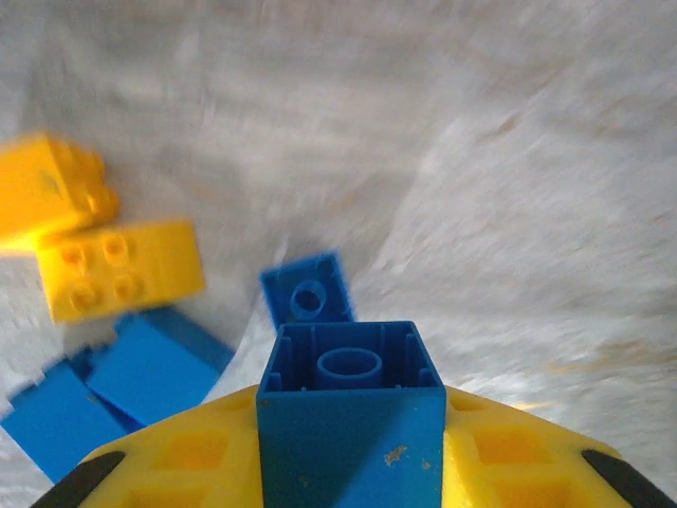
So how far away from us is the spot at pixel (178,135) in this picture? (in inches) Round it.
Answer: 7 in
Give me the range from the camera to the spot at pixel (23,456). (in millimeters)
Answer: 177 mm
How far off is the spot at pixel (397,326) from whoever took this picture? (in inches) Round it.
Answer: 4 in
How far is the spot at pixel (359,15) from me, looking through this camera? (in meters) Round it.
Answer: 0.18 m
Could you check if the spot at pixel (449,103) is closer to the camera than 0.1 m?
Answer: No
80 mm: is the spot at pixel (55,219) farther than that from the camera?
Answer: Yes
